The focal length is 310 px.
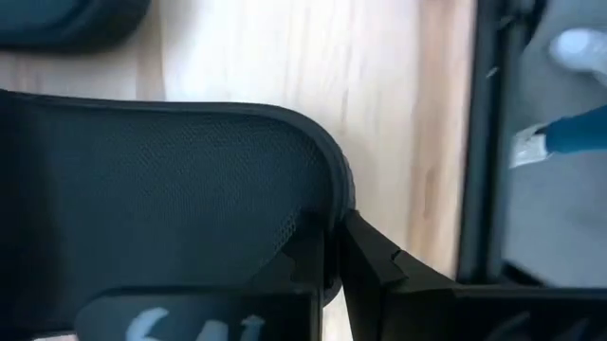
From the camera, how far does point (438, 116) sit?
0.467 feet

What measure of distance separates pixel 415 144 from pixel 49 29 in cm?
15.7

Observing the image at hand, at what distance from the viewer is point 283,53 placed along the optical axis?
140 millimetres

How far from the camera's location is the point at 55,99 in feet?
0.435

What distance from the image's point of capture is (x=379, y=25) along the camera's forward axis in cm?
13.9

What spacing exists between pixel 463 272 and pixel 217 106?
5.41 inches

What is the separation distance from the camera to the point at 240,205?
0.132 m

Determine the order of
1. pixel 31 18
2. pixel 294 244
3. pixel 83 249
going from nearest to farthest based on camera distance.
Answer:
pixel 294 244, pixel 31 18, pixel 83 249

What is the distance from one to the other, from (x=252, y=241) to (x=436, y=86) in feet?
0.358

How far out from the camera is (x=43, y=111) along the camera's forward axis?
13.2 centimetres

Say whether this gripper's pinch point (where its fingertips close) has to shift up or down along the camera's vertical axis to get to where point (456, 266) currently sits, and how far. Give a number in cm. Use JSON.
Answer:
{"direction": "down", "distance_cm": 2.6}

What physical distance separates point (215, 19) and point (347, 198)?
4.00 inches

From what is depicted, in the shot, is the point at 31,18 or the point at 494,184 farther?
the point at 494,184

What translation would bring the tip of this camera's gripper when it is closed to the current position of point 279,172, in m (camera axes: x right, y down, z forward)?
(-0.021, -0.020, 0.020)

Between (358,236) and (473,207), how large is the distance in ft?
0.299

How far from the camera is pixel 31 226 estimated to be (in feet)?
0.448

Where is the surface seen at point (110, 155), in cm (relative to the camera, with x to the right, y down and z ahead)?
(-8.5, -0.8, 13.2)

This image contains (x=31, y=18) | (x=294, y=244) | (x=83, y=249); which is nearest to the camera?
(x=294, y=244)

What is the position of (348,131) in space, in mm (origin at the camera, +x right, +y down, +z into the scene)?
(20, -20, 143)

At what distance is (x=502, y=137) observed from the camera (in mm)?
141

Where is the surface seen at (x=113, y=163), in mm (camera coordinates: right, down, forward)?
(-84, -5, 133)

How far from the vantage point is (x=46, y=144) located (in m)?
0.133

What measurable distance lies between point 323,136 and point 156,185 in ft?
0.248

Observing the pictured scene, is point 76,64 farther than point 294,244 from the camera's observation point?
Yes

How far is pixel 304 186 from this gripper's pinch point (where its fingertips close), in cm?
2.6

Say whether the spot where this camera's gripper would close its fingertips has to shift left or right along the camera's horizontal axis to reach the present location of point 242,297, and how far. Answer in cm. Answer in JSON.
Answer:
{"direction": "left", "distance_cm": 1.7}

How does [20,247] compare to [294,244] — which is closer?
[294,244]
